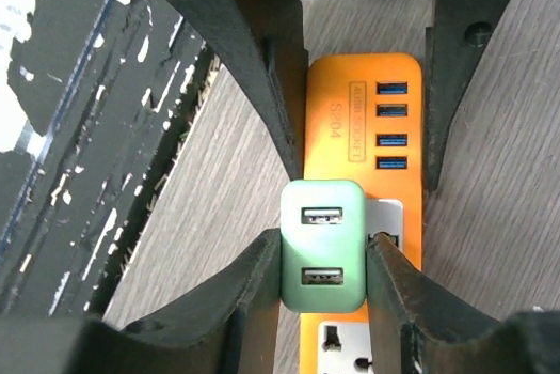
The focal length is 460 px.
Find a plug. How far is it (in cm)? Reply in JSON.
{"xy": [322, 204], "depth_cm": 13.9}
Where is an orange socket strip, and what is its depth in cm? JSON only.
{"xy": [345, 124], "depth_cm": 19.1}
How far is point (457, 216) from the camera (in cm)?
21.5
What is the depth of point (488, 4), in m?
0.120
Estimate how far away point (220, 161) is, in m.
0.234
